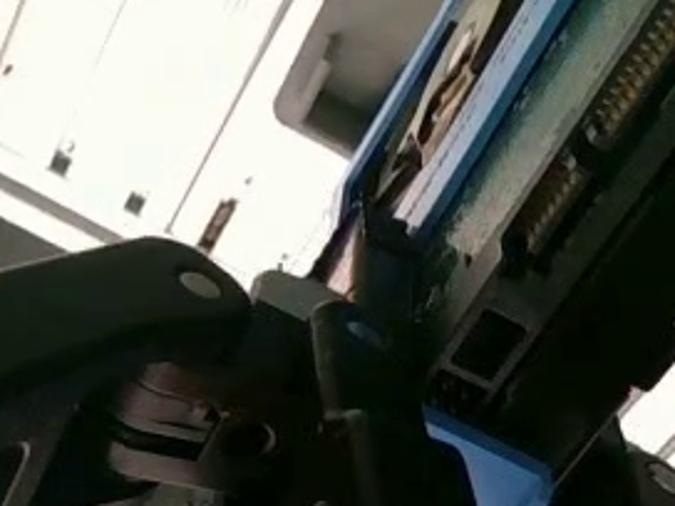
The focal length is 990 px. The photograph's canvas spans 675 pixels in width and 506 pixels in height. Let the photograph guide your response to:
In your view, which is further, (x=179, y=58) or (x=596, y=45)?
(x=179, y=58)

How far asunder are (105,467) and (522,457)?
0.051 metres

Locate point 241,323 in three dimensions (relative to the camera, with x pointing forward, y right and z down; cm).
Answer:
(11.2, -1.1, 0.8)

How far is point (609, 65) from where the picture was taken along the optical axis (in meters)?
0.110

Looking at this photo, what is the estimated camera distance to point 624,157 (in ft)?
0.357

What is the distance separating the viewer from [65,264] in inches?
4.06

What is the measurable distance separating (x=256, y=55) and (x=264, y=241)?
0.094 metres

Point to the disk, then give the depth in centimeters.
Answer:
(651,63), 10.6 centimeters

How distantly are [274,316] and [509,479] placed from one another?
0.117 feet

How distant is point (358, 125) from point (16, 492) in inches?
14.49

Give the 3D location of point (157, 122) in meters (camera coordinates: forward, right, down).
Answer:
(0.490, -0.086, -0.061)

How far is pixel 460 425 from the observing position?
0.120 metres

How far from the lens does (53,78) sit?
0.485 meters

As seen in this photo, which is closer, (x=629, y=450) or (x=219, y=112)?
(x=629, y=450)

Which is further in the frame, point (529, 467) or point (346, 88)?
point (346, 88)

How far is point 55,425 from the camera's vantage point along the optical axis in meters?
0.095

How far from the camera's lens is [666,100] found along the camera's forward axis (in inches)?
4.17

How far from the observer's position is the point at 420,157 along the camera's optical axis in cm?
17.5
